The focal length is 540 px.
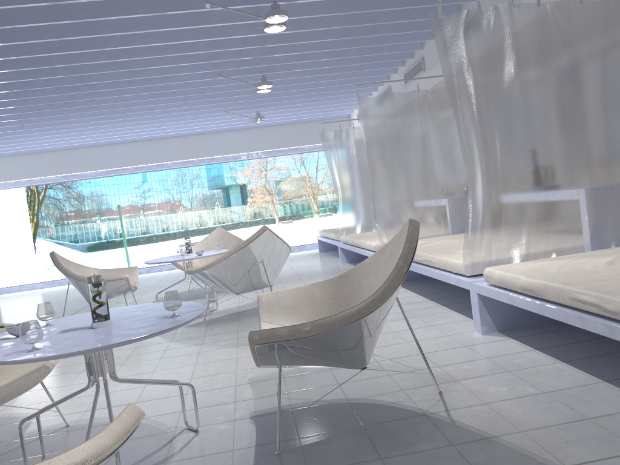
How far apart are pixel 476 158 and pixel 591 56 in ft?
3.07

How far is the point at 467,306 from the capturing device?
152 inches

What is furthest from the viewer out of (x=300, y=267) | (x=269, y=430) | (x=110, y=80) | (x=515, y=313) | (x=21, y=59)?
(x=300, y=267)

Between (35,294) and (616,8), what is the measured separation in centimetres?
890

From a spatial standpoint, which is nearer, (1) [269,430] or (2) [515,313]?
(1) [269,430]

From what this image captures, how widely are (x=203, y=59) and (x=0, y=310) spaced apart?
4.60m

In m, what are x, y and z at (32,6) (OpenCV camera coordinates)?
(-2.03, -1.66, 3.94)

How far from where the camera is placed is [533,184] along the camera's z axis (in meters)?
3.13

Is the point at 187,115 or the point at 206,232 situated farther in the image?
the point at 206,232

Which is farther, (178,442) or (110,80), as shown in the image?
(110,80)

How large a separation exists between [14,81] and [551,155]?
16.1 feet

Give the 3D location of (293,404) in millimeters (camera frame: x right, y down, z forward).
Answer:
(-74, 767, 2399)

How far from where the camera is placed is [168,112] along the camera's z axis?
25.6 feet

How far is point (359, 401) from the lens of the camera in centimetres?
232

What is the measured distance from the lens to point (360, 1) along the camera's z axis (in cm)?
459

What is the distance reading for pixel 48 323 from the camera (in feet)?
6.97

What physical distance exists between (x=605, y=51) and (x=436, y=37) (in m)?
1.06

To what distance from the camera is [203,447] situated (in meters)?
2.07

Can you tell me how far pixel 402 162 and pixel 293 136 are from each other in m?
5.13

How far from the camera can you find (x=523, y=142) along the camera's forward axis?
313 cm

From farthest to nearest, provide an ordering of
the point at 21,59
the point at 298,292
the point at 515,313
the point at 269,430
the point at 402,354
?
the point at 21,59, the point at 515,313, the point at 402,354, the point at 298,292, the point at 269,430

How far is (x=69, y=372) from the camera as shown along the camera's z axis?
3499 mm

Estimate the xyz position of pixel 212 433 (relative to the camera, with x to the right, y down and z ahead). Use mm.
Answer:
(-400, 820, 2195)
